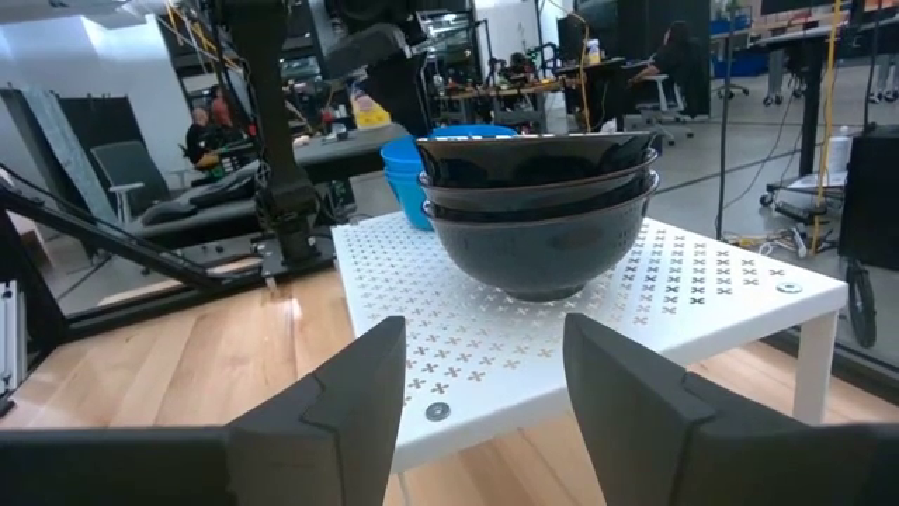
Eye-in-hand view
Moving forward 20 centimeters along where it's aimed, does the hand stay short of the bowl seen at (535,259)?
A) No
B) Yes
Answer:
A)
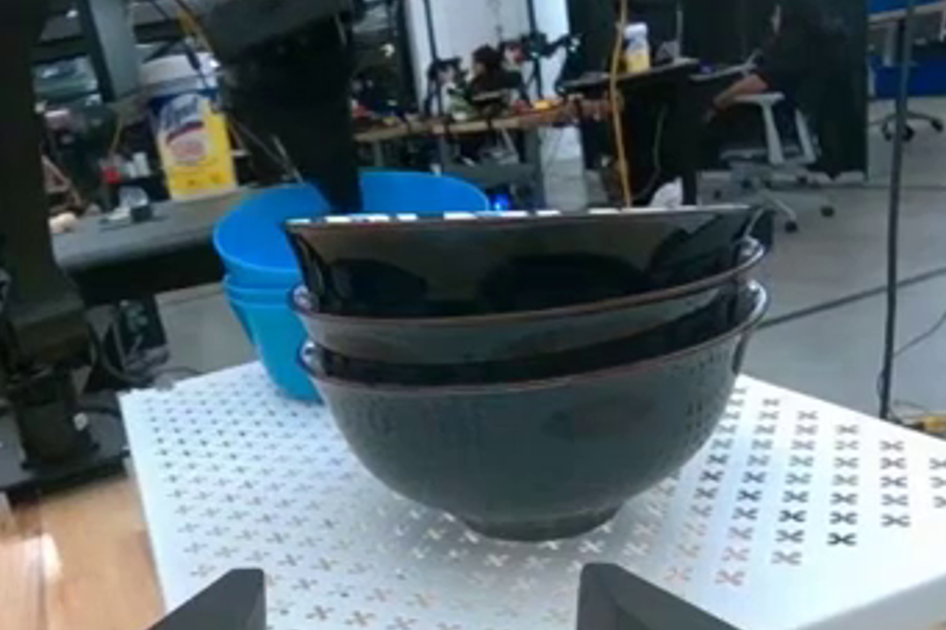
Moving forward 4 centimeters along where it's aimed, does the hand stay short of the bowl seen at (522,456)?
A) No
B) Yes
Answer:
B)
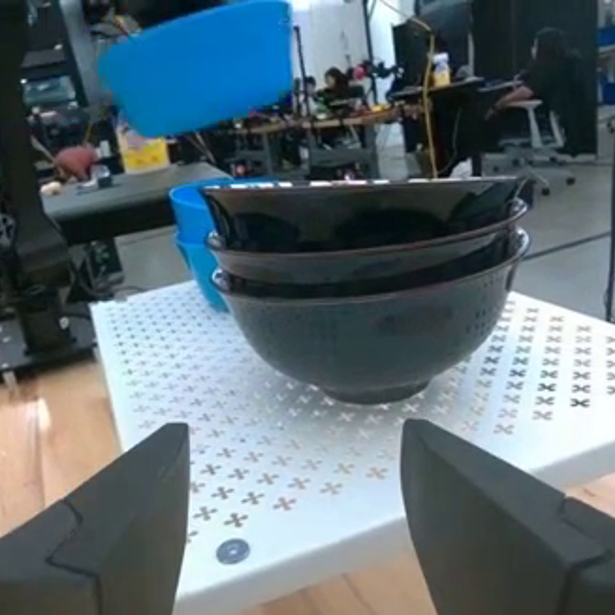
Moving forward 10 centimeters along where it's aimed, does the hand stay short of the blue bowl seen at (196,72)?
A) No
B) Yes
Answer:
B)
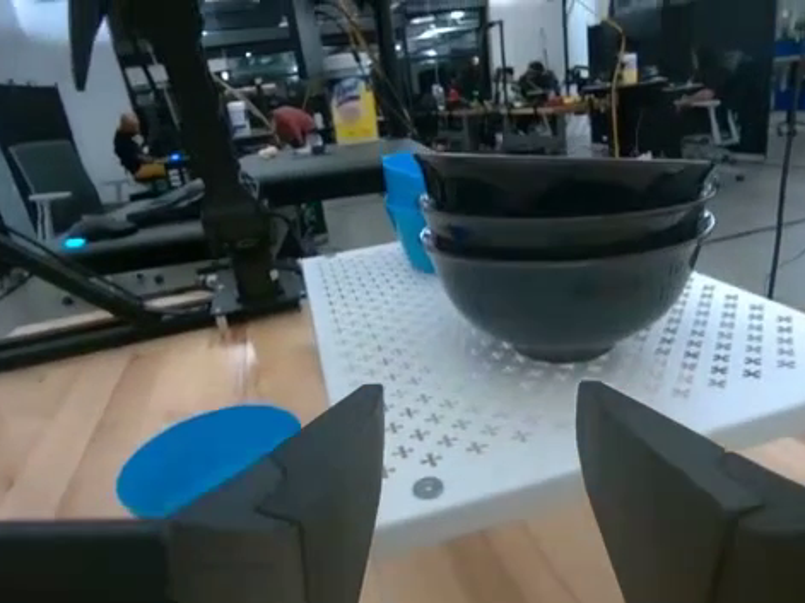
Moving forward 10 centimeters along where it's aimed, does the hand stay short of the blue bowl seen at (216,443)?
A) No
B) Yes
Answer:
B)
